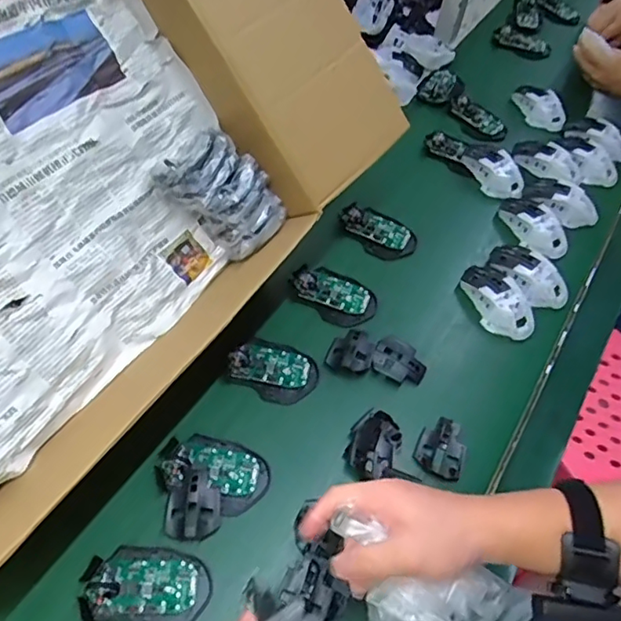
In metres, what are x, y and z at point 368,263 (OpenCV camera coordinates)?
(0.079, -0.064, 0.760)

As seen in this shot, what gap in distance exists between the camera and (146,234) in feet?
1.931

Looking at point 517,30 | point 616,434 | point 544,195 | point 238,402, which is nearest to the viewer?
point 238,402

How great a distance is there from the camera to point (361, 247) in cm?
77.6

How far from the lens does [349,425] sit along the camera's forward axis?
2.078ft

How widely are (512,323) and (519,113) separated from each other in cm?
46.2

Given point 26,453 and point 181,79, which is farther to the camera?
point 181,79

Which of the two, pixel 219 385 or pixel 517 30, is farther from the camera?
pixel 517 30

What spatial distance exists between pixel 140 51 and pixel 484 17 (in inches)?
34.36

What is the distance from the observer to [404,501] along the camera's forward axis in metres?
0.421

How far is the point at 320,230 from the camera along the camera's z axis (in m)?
0.769

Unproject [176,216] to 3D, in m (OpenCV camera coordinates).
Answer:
(-0.146, -0.103, 0.606)

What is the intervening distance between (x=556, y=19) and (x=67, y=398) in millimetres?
1227

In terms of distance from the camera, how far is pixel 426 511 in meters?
0.413

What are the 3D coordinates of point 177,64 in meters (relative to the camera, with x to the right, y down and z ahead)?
(-0.139, -0.257, 0.579)

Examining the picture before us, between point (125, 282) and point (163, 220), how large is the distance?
0.082 m

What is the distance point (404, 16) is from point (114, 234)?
34.21 inches

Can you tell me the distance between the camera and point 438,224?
2.648 ft

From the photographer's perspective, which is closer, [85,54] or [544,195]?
[85,54]

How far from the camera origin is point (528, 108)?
96.6 cm

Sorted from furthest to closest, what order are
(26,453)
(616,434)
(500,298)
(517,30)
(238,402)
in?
(517,30) → (616,434) → (500,298) → (238,402) → (26,453)

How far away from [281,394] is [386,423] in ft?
0.410

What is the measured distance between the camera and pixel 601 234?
83.6 cm
